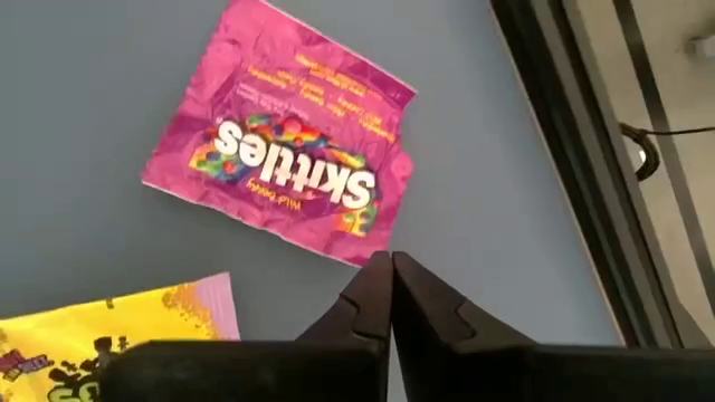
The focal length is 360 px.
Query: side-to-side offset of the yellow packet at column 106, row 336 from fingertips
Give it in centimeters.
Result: left: 9.0
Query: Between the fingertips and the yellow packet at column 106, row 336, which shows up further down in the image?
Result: the yellow packet at column 106, row 336
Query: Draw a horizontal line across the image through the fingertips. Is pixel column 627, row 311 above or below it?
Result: below
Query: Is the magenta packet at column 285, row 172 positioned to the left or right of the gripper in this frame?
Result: left
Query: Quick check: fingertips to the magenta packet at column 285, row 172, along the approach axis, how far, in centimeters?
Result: 2.6
